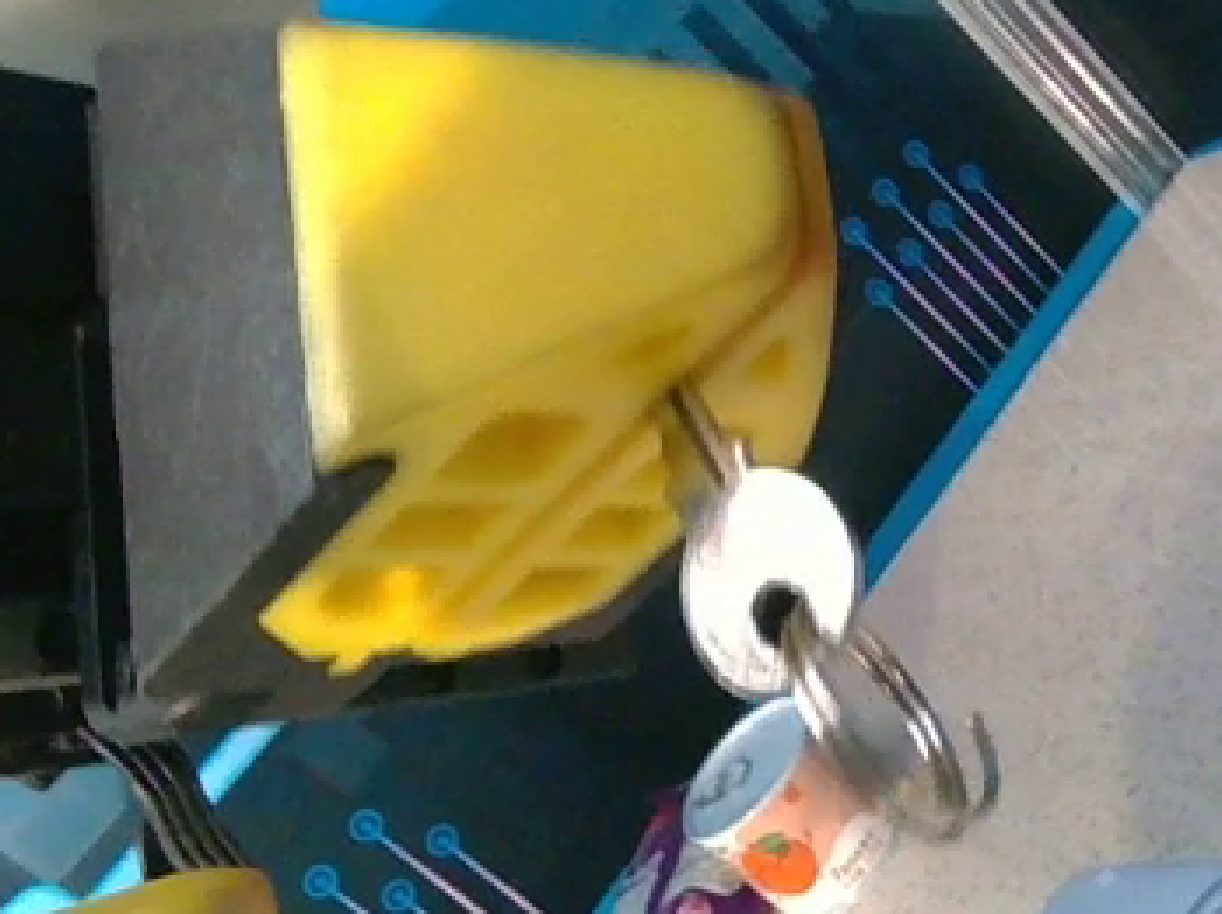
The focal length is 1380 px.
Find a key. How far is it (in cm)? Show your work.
Pixel: (772, 548)
Opposite edges: (684, 545), (852, 532)
Apparent span = sqrt((852 - 684)**2 + (545 - 532)**2) = 169 px
Physical span ~ 1.3 cm
Depth = focal length * physical span / apparent span = 1380 * 1.3 / 169 = 10.6 cm
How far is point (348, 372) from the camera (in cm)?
9.8
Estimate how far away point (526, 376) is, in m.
0.099
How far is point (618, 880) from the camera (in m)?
0.804
